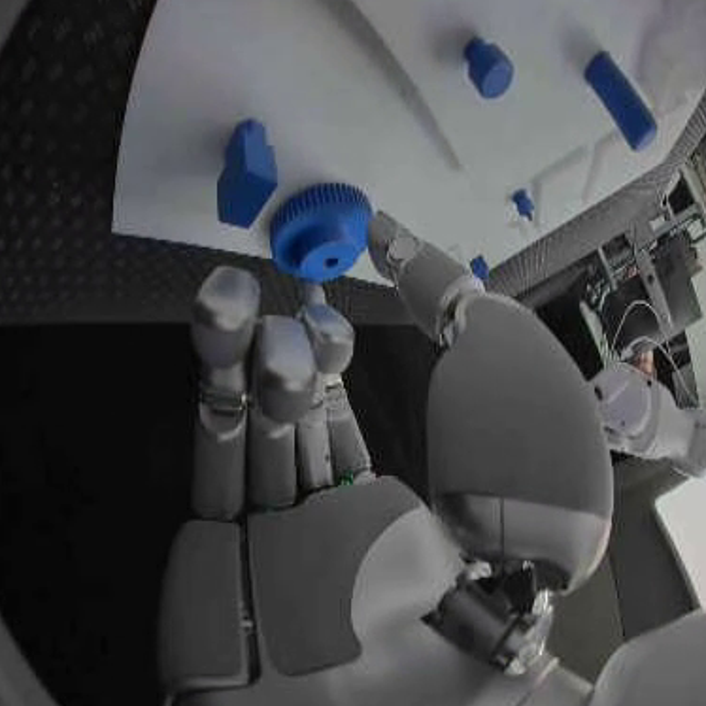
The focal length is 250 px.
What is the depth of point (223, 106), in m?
0.063
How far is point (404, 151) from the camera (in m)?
0.112
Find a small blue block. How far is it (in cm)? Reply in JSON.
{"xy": [246, 172], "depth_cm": 6.2}
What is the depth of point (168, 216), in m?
0.087
